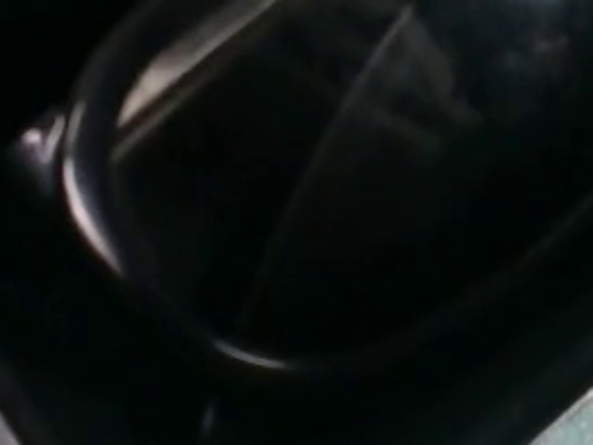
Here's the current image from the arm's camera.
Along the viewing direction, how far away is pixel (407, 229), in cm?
11.2 cm
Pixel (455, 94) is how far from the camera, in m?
0.112 m
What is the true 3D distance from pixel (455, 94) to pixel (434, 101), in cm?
0.2 cm
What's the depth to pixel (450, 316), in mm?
111 mm
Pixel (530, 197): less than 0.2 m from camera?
yes
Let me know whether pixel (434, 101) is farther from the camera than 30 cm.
no
